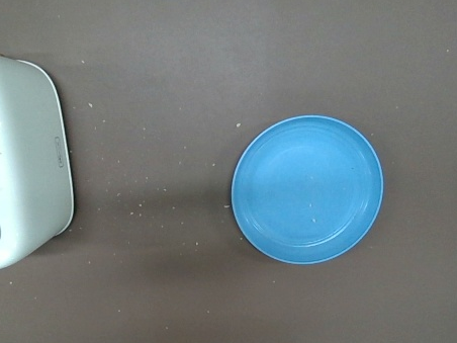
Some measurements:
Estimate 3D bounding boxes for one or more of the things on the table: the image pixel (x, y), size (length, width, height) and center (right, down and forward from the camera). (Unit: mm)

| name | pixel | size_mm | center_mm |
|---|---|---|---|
| blue plate | [306, 189] | [195, 193, 18] | [103, 27, 539] |

